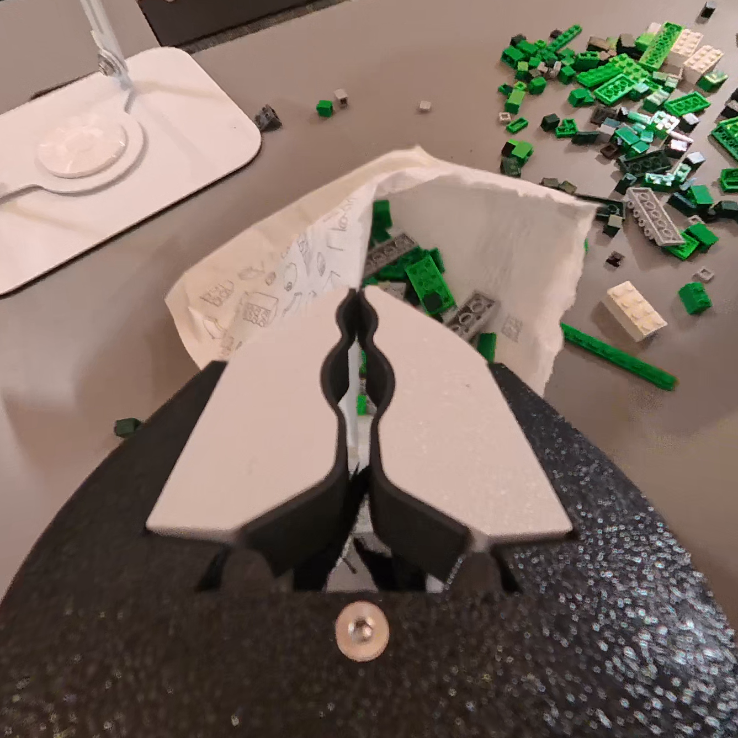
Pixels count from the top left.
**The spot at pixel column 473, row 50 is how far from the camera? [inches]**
Its depth is about 13.8 in.

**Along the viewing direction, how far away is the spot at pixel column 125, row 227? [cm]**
The depth is 28.7 cm.

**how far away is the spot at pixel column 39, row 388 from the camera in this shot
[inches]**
That's 10.0 in.

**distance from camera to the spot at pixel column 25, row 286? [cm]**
Looks like 27.7 cm.

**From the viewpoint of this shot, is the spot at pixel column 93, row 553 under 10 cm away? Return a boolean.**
True

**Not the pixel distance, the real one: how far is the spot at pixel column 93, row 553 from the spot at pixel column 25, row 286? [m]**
0.295 m or so.

